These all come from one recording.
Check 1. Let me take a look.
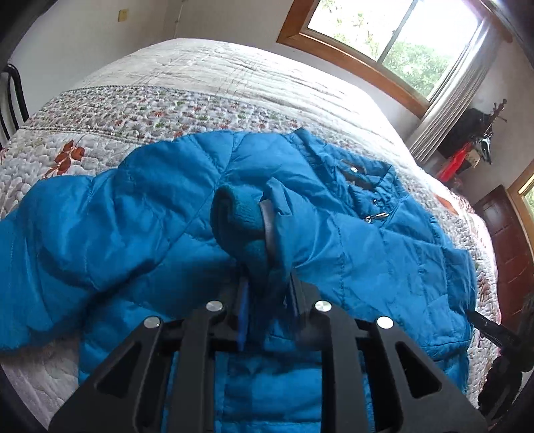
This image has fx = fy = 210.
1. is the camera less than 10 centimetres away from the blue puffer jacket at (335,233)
Nope
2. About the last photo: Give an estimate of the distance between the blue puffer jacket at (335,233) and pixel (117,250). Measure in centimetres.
16.7 centimetres
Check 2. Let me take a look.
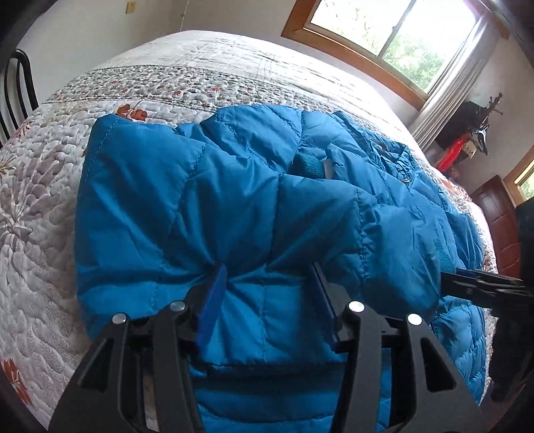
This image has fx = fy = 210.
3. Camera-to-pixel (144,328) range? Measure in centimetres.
6.3 centimetres
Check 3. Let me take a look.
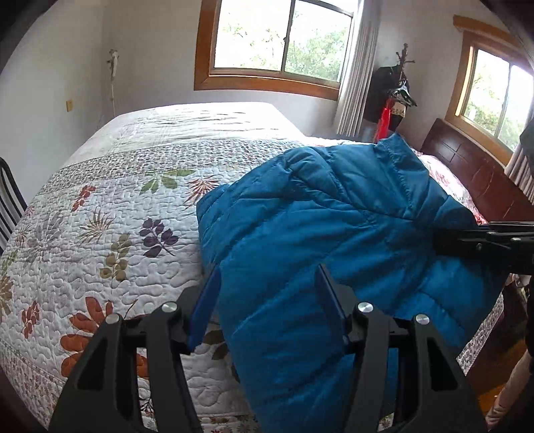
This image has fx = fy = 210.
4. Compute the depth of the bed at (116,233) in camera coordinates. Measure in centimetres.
29.1 centimetres
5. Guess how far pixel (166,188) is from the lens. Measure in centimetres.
39.7 centimetres
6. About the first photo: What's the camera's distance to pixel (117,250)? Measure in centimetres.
11.1 centimetres
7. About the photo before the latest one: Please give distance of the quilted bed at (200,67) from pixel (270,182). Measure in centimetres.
37.5 centimetres
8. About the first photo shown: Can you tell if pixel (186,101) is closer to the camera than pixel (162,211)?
Nope
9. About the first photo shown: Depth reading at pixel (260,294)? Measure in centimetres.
10.4 centimetres
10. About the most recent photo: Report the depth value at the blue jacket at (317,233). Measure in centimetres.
13.3 centimetres
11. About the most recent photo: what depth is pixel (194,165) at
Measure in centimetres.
47.4 centimetres
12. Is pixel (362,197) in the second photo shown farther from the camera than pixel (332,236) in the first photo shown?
Nope
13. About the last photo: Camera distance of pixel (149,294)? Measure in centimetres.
22.8 centimetres
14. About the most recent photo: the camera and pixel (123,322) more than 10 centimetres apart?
Nope
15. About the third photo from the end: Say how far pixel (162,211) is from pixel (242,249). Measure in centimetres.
8.8 centimetres
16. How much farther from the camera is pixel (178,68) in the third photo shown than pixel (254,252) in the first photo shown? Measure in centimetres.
120.8 centimetres
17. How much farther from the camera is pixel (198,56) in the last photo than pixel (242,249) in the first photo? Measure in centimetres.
121.1 centimetres
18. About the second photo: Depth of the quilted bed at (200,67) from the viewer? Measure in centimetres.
32.0 centimetres
